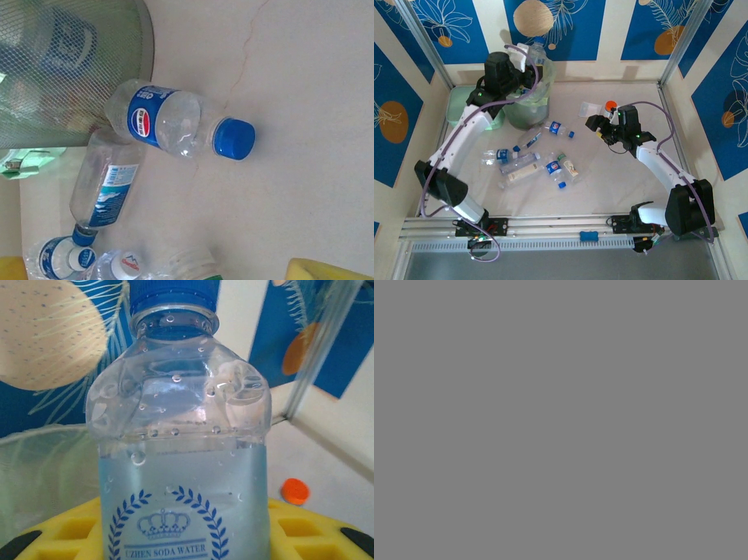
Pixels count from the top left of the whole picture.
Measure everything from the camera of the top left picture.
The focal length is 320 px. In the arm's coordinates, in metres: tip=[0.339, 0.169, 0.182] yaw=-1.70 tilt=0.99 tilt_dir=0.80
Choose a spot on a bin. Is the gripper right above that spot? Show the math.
Bin: at (55, 53)
Where the gripper would land: (361, 222)
Offset right in the picture ≈ -0.204 m
Offset up in the picture ≈ 0.140 m
Picture right, in the arm's axes = (cos(yaw), sin(yaw)) = (cos(-1.70), sin(-1.70)) = (-0.129, -0.992)
Picture up, in the arm's axes = (-sin(yaw), cos(yaw)) = (0.992, -0.129)
Move = offset right · picture right + offset up · picture up = -0.204 · (-0.129, -0.992) + 0.140 · (0.992, -0.129) = (0.165, 0.184) m
Target = tip + move = (0.339, 0.169) + (0.165, 0.184) = (0.504, 0.353) m
Length of the move = √(0.165² + 0.184²) = 0.247 m
Lined up (within 0.02 m)? 0.247 ≥ 0.02, so no
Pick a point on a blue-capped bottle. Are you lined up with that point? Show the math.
Blue-capped bottle: at (177, 123)
Where the gripper would land: (361, 222)
Offset right in the picture ≈ -0.114 m
Offset up in the picture ≈ 0.072 m
Picture right, in the arm's axes = (cos(yaw), sin(yaw)) = (cos(-1.70), sin(-1.70)) = (-0.129, -0.992)
Picture up, in the arm's axes = (-sin(yaw), cos(yaw)) = (0.992, -0.129)
Move = offset right · picture right + offset up · picture up = -0.114 · (-0.129, -0.992) + 0.072 · (0.992, -0.129) = (0.086, 0.104) m
Target = tip + move = (0.339, 0.169) + (0.086, 0.104) = (0.425, 0.273) m
Length of the move = √(0.086² + 0.104²) = 0.135 m
Lined up (within 0.02 m)? 0.135 ≥ 0.02, so no
